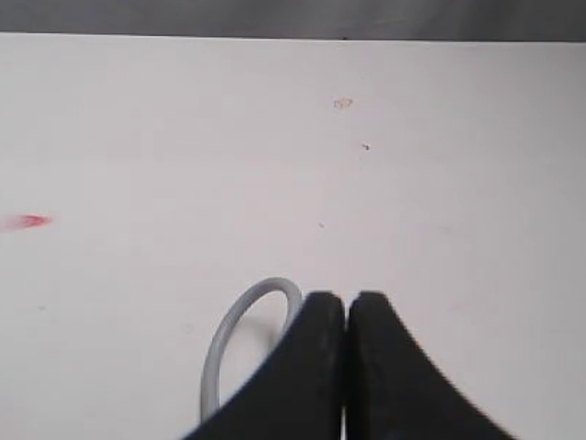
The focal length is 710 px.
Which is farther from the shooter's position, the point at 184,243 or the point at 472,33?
the point at 472,33

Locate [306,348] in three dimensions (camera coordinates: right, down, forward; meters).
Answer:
(0.002, 0.017, 0.095)

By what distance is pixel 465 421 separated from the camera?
7.7 cm

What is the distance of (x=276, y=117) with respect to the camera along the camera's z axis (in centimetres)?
57.0

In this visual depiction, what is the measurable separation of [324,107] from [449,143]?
0.11 m

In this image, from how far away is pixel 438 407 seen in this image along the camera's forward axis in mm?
80

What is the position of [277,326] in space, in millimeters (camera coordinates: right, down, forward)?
(-8, 57, 389)

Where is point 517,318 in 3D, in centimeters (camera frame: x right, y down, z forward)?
(12.6, 5.5, 39.7)

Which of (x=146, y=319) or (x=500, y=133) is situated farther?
(x=500, y=133)

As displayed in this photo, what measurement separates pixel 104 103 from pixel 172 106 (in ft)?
0.18

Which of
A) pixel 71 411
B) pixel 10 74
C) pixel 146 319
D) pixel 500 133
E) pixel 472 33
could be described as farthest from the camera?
pixel 472 33

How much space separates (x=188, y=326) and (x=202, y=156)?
6.66 inches

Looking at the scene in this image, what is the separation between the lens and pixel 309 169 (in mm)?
511

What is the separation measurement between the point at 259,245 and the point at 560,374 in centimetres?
18.7

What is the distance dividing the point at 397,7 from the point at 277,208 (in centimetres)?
60.6

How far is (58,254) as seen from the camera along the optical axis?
43.2cm

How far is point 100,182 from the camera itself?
49.2 centimetres

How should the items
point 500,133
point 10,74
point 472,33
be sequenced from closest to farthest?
point 500,133 → point 10,74 → point 472,33

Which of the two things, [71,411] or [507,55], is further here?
[507,55]

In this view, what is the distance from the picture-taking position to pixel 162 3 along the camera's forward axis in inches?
37.47

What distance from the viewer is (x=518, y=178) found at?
508 mm

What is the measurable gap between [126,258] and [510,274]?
229 mm

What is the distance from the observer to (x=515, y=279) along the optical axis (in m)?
0.42
